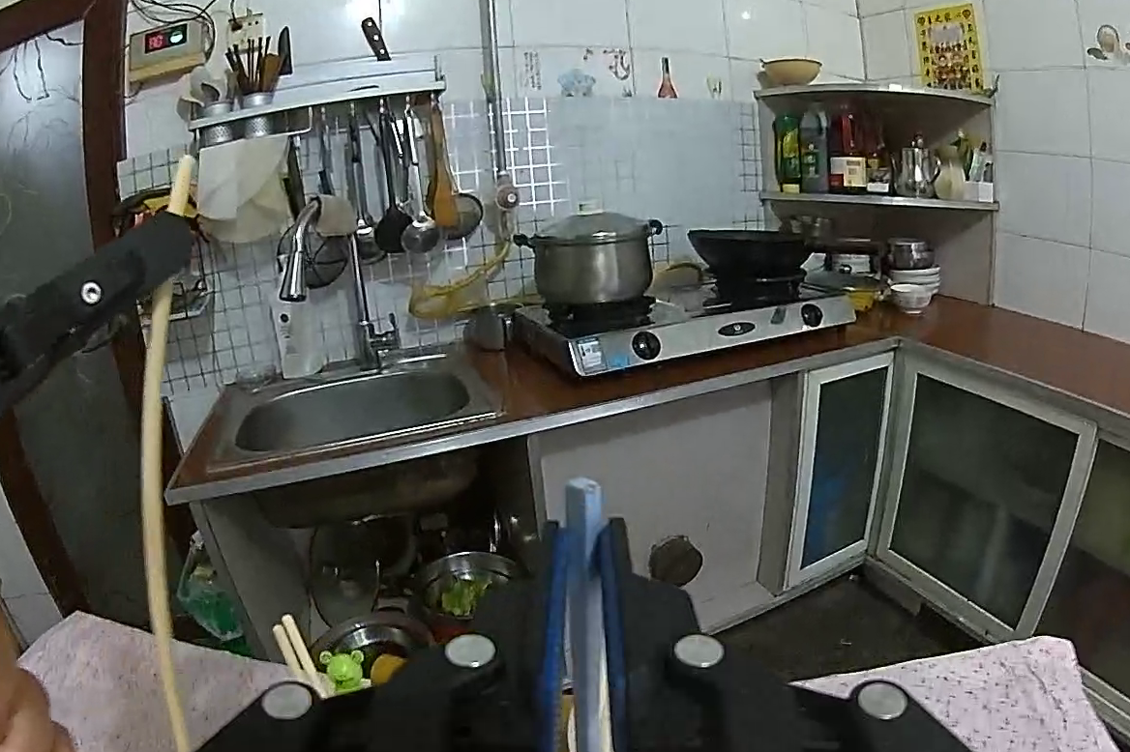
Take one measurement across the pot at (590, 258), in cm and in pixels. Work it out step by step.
Physical span ≈ 18.2 cm
Edges: (586, 214), (594, 304)
Span in the image = √((594 - 586)² + (304 - 214)²) = 90 px
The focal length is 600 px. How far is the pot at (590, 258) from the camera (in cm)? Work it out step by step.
Depth = focal length · physical span / span in the image = 600 · 18.2 / 90 = 121.3 cm
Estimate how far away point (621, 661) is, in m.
0.078
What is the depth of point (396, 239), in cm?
122.7
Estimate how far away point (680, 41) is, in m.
1.471
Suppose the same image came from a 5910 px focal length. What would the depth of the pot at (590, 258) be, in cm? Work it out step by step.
Depth = focal length · physical span / span in the image = 5910 · 18.2 / 90 = 1195.1 cm
